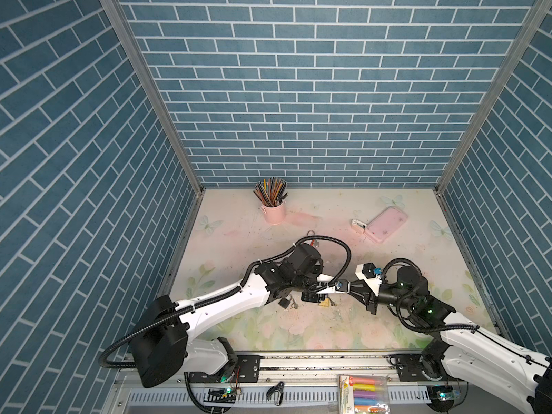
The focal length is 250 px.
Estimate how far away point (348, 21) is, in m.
0.746
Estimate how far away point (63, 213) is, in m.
0.578
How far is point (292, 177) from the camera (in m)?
1.226
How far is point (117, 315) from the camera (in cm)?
73.5
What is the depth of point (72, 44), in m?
0.612
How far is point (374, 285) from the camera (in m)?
0.673
